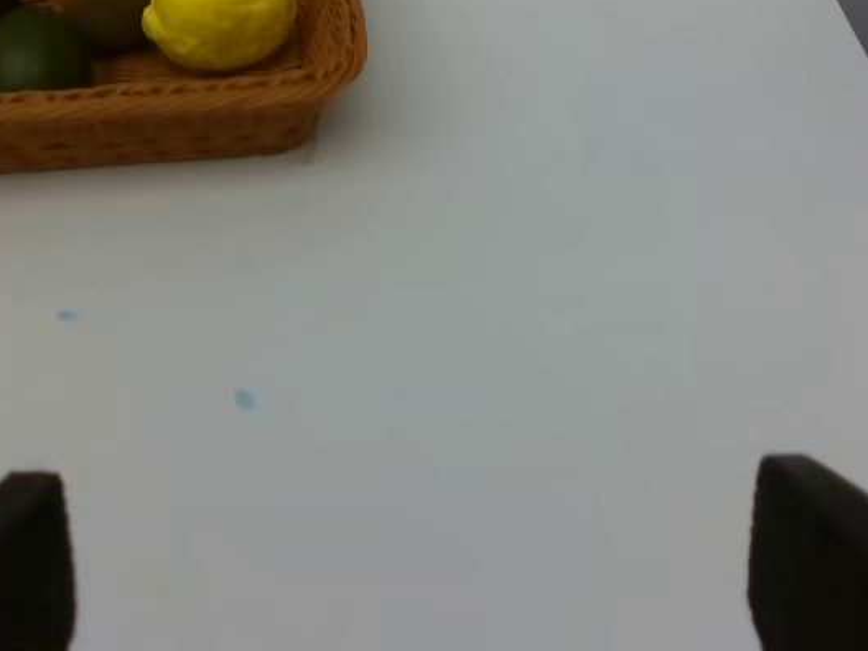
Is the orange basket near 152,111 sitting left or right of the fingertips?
left
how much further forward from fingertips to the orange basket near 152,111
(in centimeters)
~37.5cm
